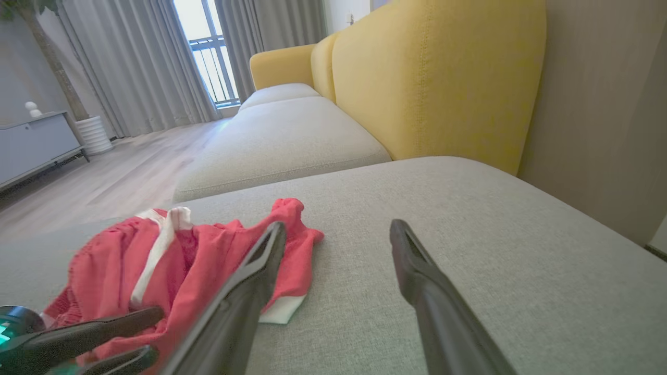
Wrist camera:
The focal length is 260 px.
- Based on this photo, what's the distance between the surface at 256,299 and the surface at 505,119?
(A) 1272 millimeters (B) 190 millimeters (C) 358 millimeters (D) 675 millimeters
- (D)
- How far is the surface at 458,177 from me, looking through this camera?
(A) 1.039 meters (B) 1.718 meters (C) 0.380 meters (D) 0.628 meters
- (C)
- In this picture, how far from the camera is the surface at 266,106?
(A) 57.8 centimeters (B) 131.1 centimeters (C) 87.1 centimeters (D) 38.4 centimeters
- (B)
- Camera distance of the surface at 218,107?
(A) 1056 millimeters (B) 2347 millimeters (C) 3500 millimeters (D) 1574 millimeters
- (C)
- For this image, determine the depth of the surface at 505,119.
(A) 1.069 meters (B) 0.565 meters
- (B)
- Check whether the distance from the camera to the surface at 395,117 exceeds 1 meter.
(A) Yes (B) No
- (B)
